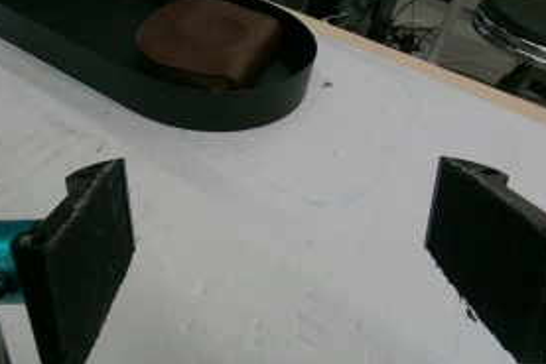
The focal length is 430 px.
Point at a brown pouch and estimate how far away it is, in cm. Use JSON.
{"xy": [207, 40], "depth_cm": 29.0}
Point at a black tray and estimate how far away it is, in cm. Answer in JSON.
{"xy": [69, 16], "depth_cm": 35.3}
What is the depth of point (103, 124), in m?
0.261
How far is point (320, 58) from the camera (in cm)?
35.8
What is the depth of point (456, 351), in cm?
18.3
